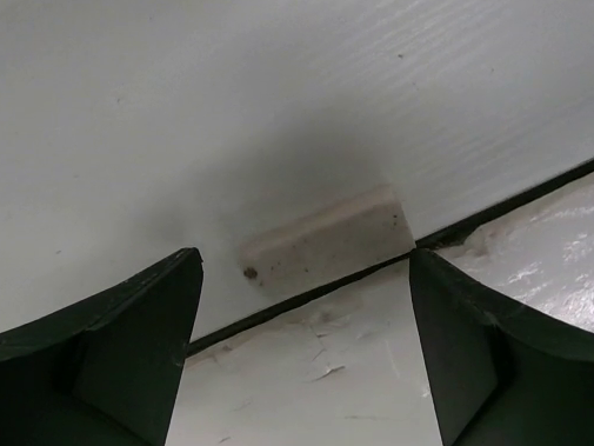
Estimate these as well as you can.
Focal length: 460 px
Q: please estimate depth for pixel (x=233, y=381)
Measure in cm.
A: Approx. 17.9 cm
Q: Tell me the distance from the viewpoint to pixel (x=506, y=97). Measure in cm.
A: Approx. 13.1 cm
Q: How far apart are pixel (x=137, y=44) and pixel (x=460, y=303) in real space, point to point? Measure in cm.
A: Approx. 11.2 cm
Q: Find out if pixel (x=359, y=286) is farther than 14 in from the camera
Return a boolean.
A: False
